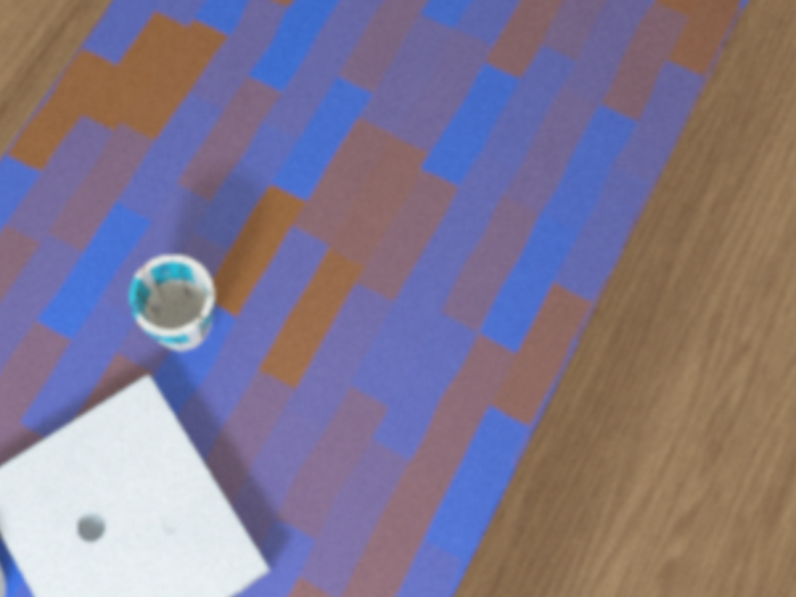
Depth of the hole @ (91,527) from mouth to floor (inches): 1.0 inches
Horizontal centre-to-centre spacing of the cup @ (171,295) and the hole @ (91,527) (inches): 8.4 inches
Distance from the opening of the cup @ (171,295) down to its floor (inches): 3.8 inches
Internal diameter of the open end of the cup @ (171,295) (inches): 2.6 inches
